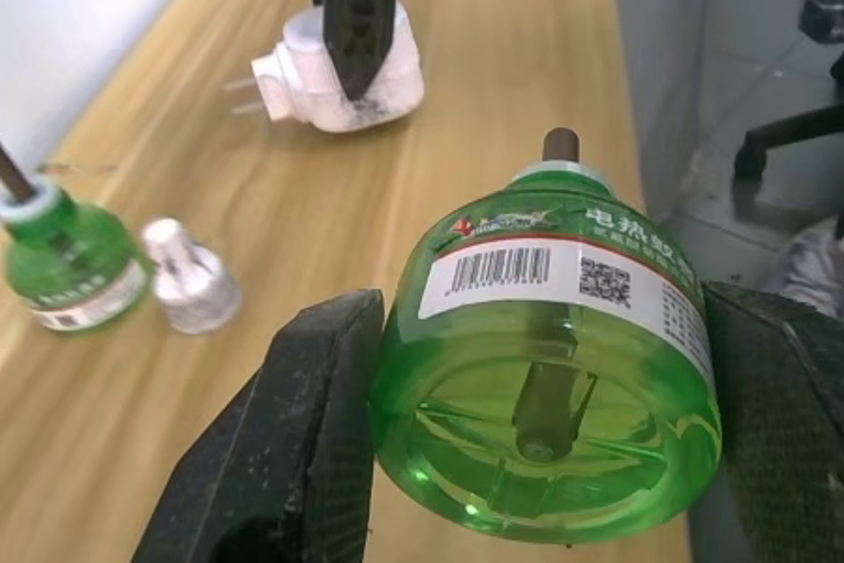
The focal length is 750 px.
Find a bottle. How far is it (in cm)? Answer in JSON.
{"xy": [546, 413], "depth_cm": 8.5}
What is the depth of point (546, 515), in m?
0.10
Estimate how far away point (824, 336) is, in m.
0.07
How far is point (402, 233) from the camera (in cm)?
30.3
